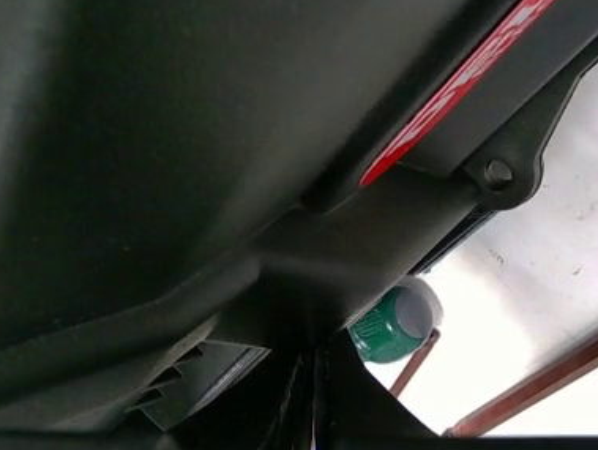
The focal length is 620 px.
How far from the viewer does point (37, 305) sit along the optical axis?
6.2 cm

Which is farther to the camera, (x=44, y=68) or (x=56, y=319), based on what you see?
(x=56, y=319)

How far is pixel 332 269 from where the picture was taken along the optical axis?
101mm

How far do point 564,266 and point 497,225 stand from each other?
3.1 cm

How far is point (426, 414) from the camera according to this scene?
0.310 m

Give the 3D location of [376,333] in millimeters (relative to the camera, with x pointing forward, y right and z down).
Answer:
(263, 33, 47)

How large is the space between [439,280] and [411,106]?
19.8 cm

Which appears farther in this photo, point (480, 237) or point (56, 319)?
point (480, 237)

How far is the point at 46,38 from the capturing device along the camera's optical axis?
0.141 ft

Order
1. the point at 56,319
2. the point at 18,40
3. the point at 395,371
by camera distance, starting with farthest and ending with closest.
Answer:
1. the point at 395,371
2. the point at 56,319
3. the point at 18,40

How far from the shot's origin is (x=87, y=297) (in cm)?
6.6

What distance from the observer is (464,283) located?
0.873 ft

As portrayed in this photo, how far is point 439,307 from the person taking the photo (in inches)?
10.91

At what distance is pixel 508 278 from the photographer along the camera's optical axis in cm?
25.4

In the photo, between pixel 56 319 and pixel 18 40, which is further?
pixel 56 319

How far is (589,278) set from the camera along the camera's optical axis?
23.5cm

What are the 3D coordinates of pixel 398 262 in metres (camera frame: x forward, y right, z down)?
(0.110, 0.018, 0.007)

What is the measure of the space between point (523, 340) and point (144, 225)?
235 mm

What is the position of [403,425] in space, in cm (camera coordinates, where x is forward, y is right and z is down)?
(8.0, 1.4, 2.7)

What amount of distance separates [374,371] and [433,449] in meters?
0.291

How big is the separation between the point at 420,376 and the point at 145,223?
0.262 metres

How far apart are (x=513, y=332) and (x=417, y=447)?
0.250 metres

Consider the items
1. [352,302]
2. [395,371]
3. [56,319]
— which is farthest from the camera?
[395,371]
